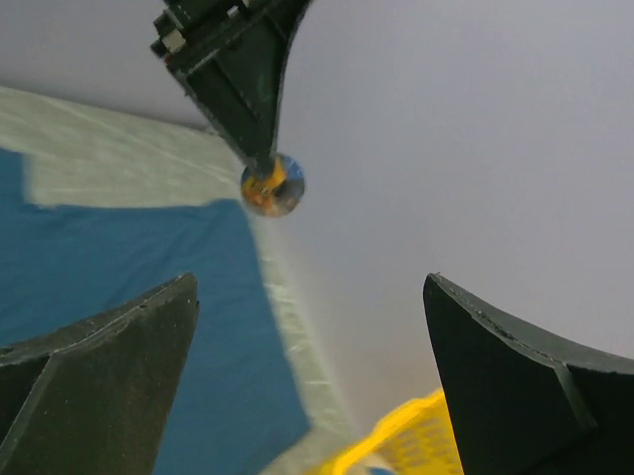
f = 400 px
Input: How far from the spot at column 344, row 431 is the spot at column 541, row 139? Measure in cm. Number only.
Output: 61.2
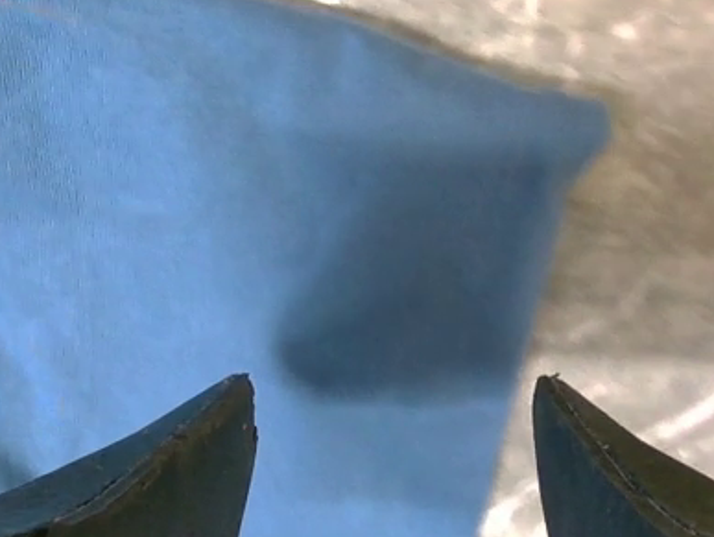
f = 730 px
Input: How far from the spot at column 495, row 419 is the spot at column 476, row 8? Measure in cm. Number only.
Output: 9.2
